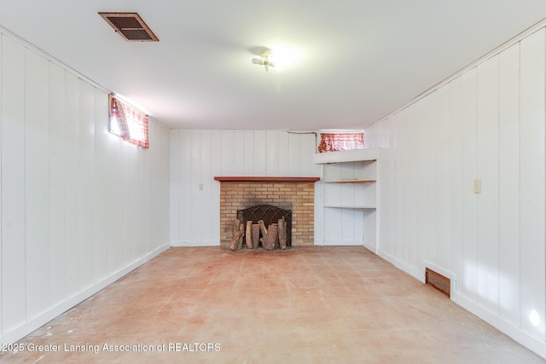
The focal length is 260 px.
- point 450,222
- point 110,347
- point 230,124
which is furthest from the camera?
point 230,124

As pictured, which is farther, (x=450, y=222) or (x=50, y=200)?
(x=450, y=222)

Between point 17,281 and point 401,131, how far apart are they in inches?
178

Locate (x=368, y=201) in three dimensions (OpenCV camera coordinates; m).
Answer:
(1.86, 0.38, 5.06)

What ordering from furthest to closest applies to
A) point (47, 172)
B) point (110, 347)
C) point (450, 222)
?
point (450, 222), point (47, 172), point (110, 347)

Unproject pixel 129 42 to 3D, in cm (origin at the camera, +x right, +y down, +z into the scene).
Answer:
(-114, -111, 205)

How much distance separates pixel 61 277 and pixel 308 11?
308 centimetres

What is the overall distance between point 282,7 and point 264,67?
891 mm

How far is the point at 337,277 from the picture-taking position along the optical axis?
3430mm

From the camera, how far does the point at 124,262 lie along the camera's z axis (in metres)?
3.51

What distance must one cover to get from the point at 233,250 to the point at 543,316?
4084 millimetres

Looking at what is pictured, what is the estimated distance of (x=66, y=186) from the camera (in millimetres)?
2512

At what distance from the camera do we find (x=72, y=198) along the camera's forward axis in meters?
2.59

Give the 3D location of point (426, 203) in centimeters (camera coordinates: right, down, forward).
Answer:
(189, 26, 317)

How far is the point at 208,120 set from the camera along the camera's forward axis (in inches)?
178

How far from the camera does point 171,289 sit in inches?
119

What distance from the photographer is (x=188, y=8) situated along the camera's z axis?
166 cm

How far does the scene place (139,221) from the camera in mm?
3953

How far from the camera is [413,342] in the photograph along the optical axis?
2008 mm

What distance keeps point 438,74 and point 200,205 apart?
14.5 ft

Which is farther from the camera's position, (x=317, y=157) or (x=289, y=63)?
(x=317, y=157)

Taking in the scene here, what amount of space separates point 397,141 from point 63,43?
4059 millimetres

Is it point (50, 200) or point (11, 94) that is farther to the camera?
point (50, 200)
